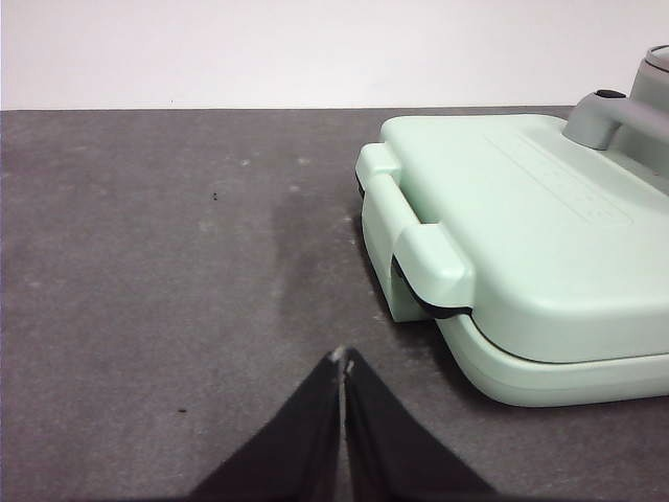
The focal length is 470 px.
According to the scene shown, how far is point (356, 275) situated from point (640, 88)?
0.25 meters

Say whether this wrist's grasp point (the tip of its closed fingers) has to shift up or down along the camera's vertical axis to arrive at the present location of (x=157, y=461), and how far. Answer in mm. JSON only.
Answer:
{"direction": "down", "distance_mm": 71}

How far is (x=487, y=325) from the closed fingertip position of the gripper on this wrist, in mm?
116

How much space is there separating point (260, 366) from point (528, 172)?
20.6 cm

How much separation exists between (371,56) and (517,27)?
0.712 ft

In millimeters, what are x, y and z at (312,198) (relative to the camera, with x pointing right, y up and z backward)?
(-30, 52, -460)

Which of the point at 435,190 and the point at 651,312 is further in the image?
the point at 435,190

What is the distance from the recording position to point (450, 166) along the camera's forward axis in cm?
30.9

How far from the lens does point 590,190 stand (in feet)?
0.93

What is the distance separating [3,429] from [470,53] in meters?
0.70

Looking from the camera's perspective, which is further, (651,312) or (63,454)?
(63,454)

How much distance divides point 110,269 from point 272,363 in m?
0.16

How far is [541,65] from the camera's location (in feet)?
2.38

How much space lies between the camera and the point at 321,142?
585mm

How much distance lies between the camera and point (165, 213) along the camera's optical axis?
42.3 cm

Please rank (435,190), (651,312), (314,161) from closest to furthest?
(651,312) → (435,190) → (314,161)

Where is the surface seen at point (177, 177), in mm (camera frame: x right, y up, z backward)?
(-169, 76, -487)

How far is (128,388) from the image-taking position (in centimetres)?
26.2

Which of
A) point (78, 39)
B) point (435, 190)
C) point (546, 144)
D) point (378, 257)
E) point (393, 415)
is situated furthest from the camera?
point (78, 39)

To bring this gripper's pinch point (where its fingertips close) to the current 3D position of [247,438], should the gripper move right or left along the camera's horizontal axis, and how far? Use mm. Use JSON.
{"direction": "left", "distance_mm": 49}

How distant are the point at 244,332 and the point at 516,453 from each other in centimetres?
17.0

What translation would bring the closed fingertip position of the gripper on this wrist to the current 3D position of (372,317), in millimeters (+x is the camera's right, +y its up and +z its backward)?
(19, -15, -195)

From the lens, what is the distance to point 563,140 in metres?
0.35

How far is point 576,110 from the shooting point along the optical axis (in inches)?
13.73

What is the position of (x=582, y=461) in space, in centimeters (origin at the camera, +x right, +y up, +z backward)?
(11.8, -10.3, -23.4)

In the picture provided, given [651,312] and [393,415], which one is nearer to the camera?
[393,415]

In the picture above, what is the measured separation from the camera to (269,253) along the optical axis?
14.87 inches
